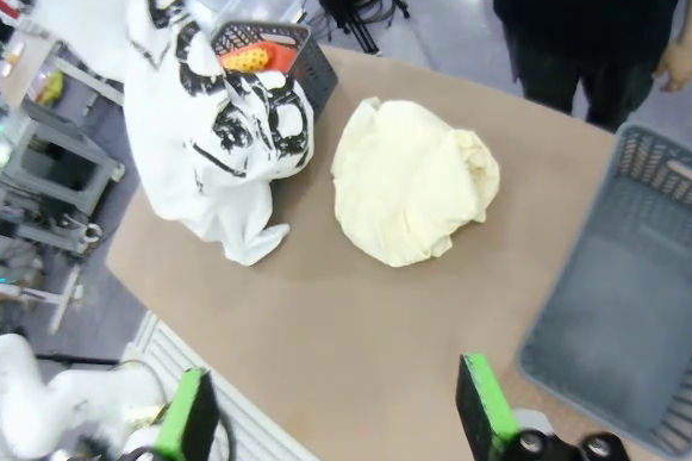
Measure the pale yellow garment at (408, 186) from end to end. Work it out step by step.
True span ≈ 20.6 cm
Edge pixels: (374, 256), (441, 121)
Span in pixels = √((441 − 374)² + (256 − 121)²) = 151 px
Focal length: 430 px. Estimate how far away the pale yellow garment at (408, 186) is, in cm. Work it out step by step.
Distance = focal length × true span ÷ span in pixels = 430 × 20.6 ÷ 151 = 58.7 cm
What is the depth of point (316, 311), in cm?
62.8
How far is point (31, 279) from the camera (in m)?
2.46
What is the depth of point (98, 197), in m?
2.16
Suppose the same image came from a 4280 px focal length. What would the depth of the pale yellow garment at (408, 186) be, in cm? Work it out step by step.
Distance = focal length × true span ÷ span in pixels = 4280 × 20.6 ÷ 151 = 583.9 cm
